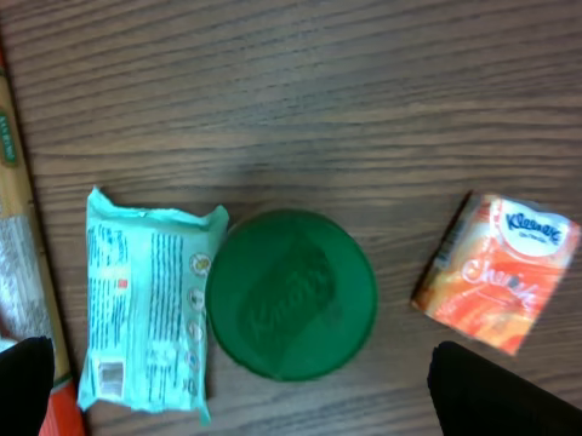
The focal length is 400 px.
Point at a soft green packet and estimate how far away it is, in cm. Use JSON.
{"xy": [152, 246], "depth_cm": 20.6}
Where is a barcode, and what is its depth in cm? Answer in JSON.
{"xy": [110, 368], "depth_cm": 21.7}
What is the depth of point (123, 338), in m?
0.21
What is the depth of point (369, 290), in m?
0.14
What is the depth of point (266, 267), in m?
0.13
